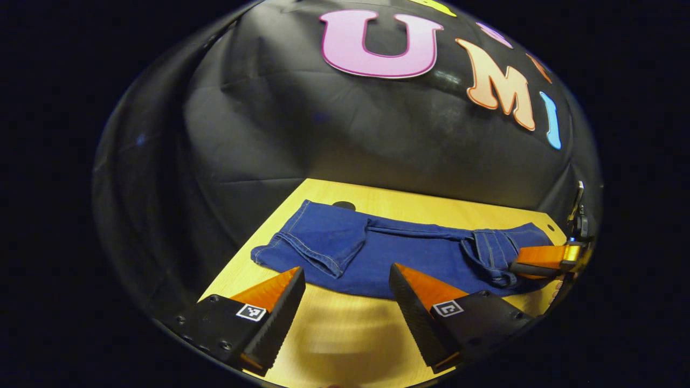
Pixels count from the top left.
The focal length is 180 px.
Q1. Please tell me the depth of the spot at pixel x=425, y=318 as seen from the camera. [metres] Use a full sentence.
A1. The camera depth at the spot at pixel x=425, y=318 is 0.065 m.

Q2. Please tell me the depth of the spot at pixel x=354, y=253 as seen from the camera. [metres] Use a full sentence.
A2. The camera depth at the spot at pixel x=354, y=253 is 0.264 m.

Q3. Please tell me the depth of the spot at pixel x=268, y=264 as seen from the camera. [metres] Use a full sentence.
A3. The camera depth at the spot at pixel x=268, y=264 is 0.223 m.

Q4. Please tell me the depth of the spot at pixel x=198, y=177 as seen from the camera. [metres] Use a full sentence.
A4. The camera depth at the spot at pixel x=198, y=177 is 0.460 m.

Q5. Please tell me the depth of the spot at pixel x=221, y=122 as seen from the camera. [metres] Use a full sentence.
A5. The camera depth at the spot at pixel x=221, y=122 is 0.377 m.

Q6. Please tell me the depth of the spot at pixel x=405, y=285 as seen from the camera. [metres] Use a full sentence.
A6. The camera depth at the spot at pixel x=405, y=285 is 0.104 m.

Q7. Camera-to-spot at pixel x=425, y=172 range, in metres? Use a full sentence.
A7. Along the camera's viewing axis, the spot at pixel x=425, y=172 is 0.399 m out.

